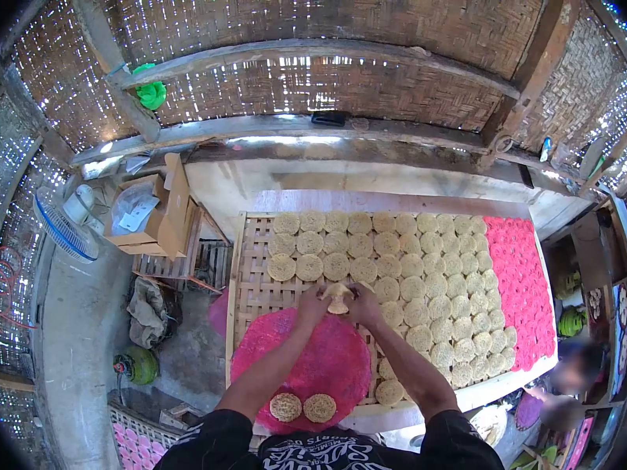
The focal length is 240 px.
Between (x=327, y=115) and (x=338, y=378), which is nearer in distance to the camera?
(x=338, y=378)

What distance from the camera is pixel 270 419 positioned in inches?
18.34

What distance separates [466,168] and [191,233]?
1.22m

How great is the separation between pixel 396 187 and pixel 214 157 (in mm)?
709

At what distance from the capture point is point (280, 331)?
566 millimetres

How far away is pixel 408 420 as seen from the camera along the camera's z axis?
0.48 meters

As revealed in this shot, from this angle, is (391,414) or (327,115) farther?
(327,115)

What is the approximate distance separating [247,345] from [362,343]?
0.30 meters

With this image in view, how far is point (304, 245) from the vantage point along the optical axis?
27.47 inches

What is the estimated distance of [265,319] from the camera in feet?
1.92

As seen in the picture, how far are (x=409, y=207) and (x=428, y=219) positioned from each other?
0.257 feet

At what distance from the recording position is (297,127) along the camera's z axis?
2.371 feet

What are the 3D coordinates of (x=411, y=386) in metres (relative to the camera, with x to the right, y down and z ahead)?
(0.185, 0.288, 0.362)

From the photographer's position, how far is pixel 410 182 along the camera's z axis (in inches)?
34.21

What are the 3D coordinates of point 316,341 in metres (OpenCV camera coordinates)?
(0.006, 0.271, 0.569)

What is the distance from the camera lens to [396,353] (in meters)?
0.42

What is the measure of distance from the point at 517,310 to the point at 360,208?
66.9 centimetres

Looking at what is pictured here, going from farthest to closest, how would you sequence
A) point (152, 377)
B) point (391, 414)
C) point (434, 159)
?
1. point (152, 377)
2. point (434, 159)
3. point (391, 414)

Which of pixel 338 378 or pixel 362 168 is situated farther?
pixel 362 168

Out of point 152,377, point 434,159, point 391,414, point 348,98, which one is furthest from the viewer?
point 152,377

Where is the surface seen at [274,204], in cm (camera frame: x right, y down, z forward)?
(-12.7, -9.9, 77.8)

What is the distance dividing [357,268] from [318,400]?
377 millimetres

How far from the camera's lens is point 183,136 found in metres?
0.70
